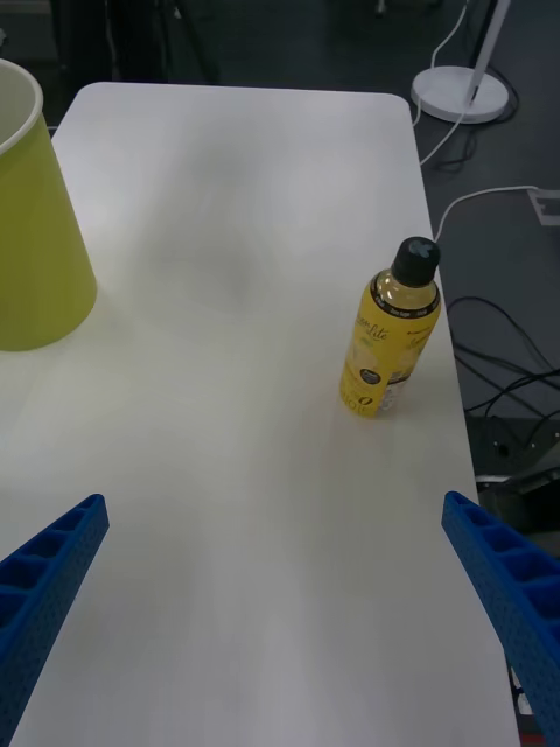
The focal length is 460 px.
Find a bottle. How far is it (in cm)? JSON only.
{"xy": [390, 332], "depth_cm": 34.7}
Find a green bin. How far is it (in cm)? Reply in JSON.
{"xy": [35, 235], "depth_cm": 42.4}
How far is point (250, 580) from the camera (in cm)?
39.2
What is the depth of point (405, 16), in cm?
281.6
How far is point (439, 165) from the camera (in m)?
2.06
